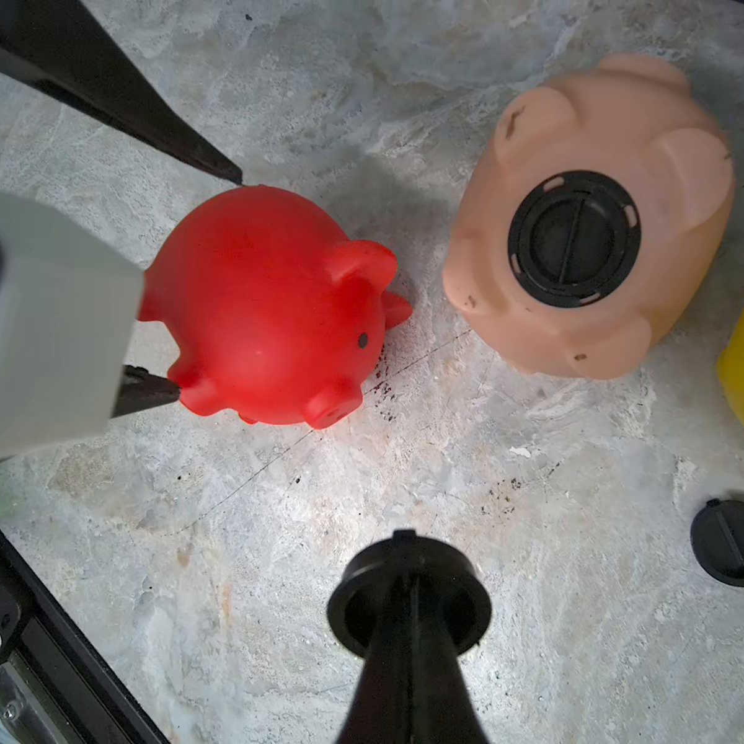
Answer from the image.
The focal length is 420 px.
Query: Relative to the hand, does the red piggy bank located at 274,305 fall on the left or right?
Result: The answer is left.
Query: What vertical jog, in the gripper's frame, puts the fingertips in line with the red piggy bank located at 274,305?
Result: 3.2 cm up.
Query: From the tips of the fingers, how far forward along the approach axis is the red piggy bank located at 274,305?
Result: About 10.3 cm.
